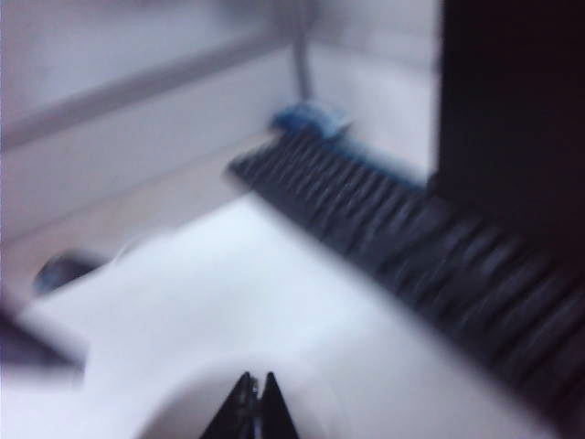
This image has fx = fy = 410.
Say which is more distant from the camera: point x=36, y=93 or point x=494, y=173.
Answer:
Point x=36, y=93.
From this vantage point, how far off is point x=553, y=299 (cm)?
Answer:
28.3 cm.
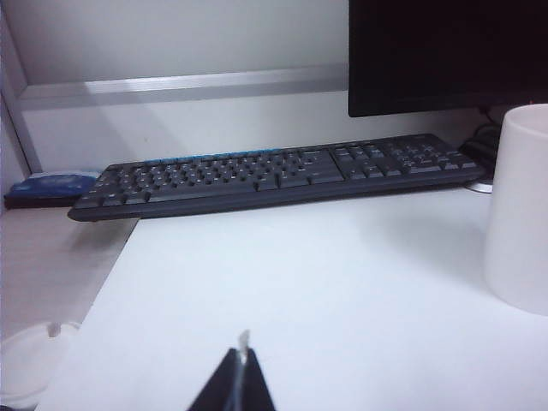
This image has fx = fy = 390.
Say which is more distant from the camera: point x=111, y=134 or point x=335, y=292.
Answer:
Point x=111, y=134.
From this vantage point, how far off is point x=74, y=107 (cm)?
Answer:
57.8 cm.
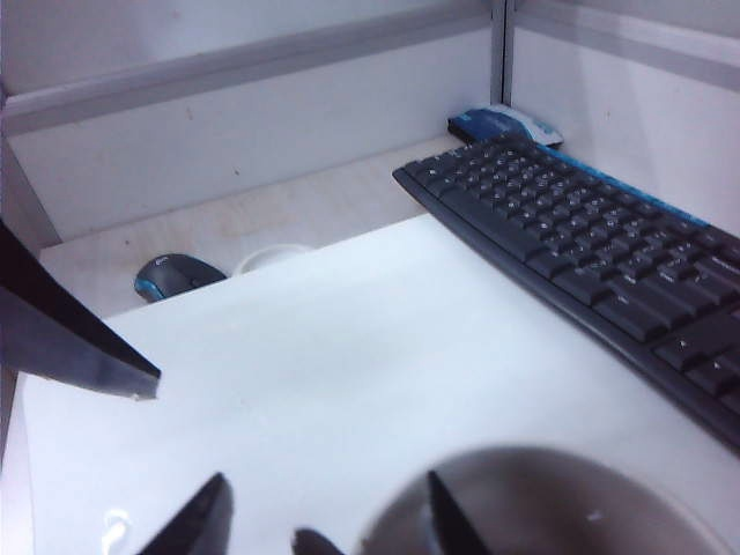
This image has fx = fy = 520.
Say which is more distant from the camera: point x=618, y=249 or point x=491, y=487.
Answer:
Point x=618, y=249.
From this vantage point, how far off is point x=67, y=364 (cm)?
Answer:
13.8 cm.
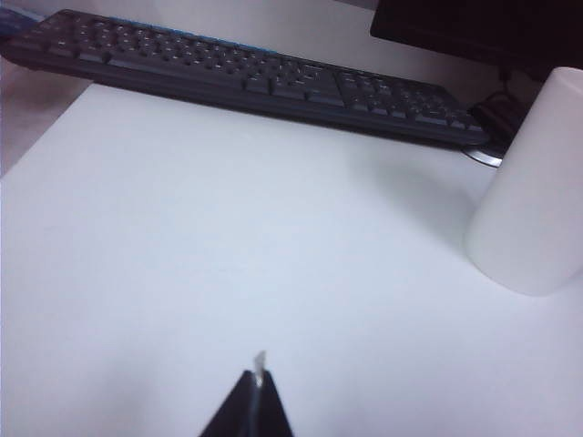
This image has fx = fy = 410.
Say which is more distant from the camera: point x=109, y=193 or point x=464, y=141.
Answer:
Point x=464, y=141.
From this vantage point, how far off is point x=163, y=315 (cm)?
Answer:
19.0 cm.
